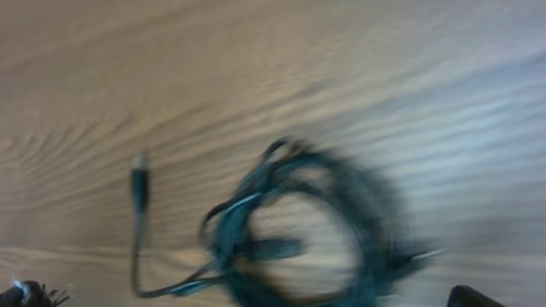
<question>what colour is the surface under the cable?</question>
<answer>It's brown, with a visible wood grain.</answer>
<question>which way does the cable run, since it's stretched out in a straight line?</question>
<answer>It isn't stretched out straight, most of it is wound into a loop.</answer>
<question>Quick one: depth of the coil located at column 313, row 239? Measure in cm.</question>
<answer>28.5 cm</answer>
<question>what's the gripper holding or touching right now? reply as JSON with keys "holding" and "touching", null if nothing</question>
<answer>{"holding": null, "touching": null}</answer>
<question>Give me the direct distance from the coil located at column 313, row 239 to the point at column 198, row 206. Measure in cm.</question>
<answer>10.1 cm</answer>
